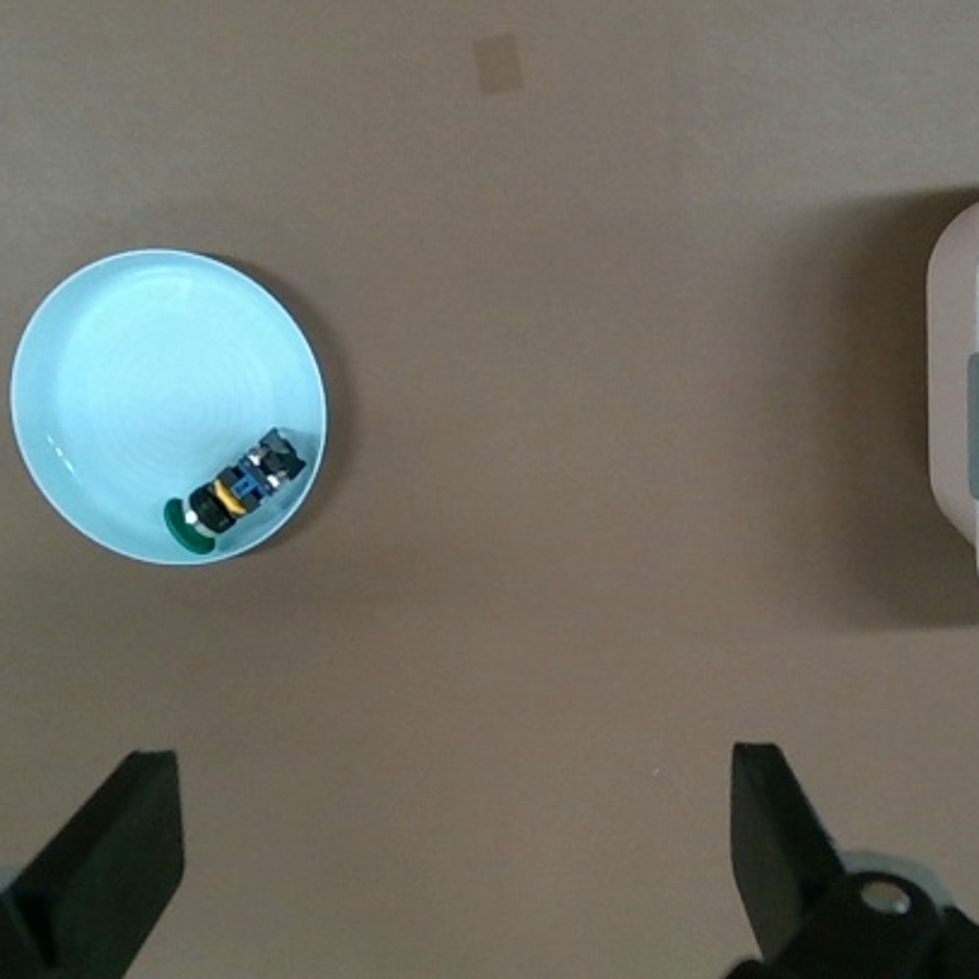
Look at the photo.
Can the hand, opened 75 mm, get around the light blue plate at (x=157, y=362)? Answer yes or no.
No.
